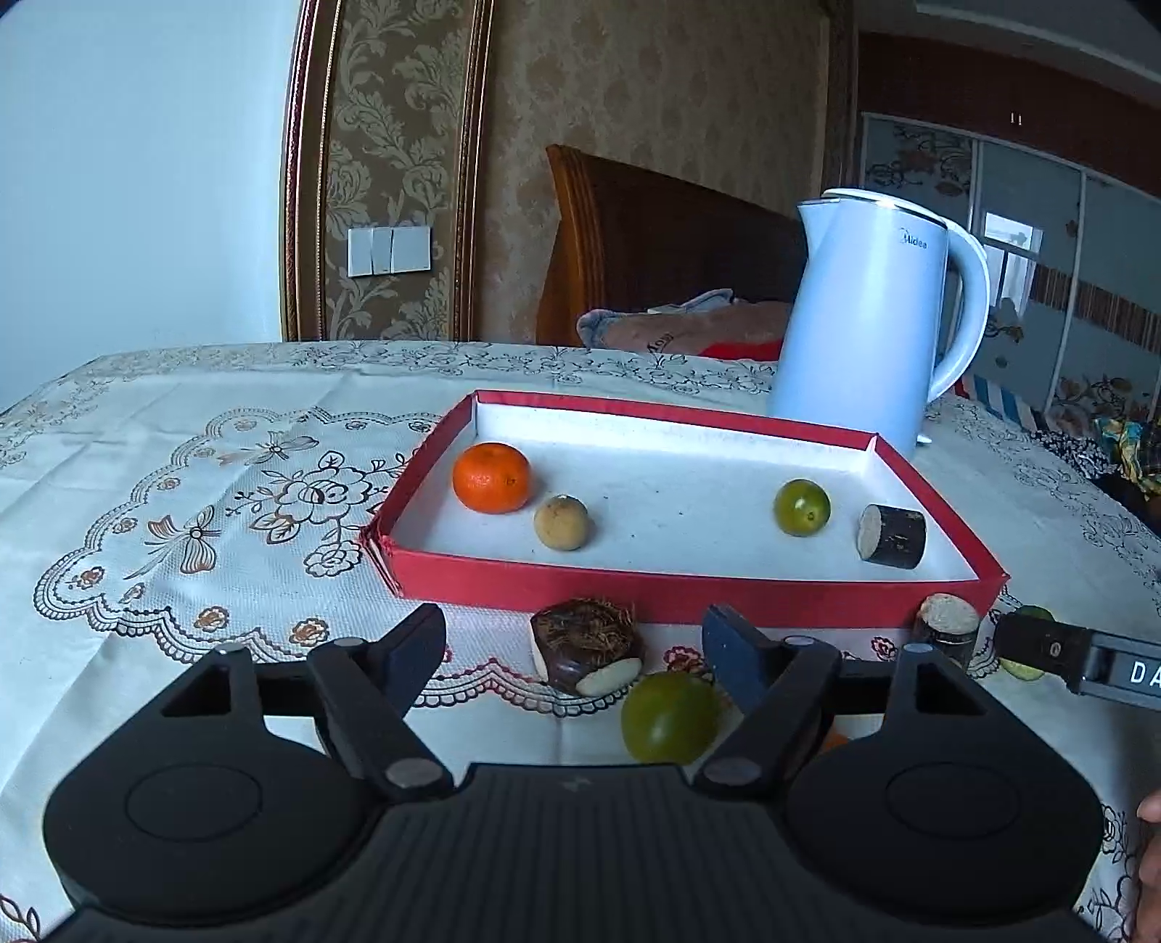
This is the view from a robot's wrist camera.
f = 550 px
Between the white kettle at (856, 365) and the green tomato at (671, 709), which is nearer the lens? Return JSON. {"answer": "green tomato"}
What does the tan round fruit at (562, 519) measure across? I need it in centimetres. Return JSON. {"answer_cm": 2.8}
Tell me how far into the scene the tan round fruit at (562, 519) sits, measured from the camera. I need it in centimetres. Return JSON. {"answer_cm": 26.8}
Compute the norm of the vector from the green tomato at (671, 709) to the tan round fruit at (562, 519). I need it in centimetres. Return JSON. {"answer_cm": 12.5}
